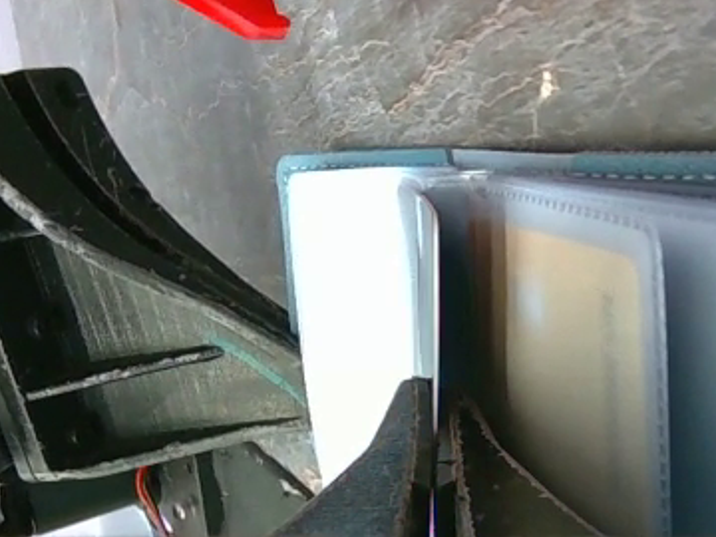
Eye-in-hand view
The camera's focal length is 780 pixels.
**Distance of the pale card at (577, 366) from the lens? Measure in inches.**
Roughly 4.2 in from the viewpoint.

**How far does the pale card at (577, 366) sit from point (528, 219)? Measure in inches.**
Close to 0.9 in.

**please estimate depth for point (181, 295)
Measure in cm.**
It's roughly 19.2 cm from the lens.

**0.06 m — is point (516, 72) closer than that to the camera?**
no

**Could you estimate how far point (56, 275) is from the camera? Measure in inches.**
Looks like 8.0 in.

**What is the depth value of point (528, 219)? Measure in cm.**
I'd say 11.7 cm.

